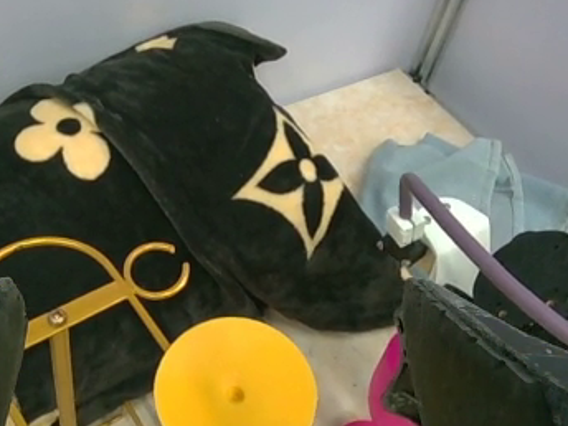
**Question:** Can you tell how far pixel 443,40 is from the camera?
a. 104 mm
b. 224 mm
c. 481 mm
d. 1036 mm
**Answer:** d. 1036 mm

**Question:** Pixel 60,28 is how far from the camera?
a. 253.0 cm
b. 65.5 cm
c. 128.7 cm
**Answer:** b. 65.5 cm

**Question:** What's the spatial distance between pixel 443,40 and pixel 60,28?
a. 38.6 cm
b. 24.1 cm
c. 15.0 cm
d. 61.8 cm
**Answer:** d. 61.8 cm

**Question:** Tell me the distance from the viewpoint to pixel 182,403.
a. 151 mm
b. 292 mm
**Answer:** b. 292 mm

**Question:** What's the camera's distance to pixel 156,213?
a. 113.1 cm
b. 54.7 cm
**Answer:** b. 54.7 cm

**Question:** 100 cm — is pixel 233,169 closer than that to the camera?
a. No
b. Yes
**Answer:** b. Yes

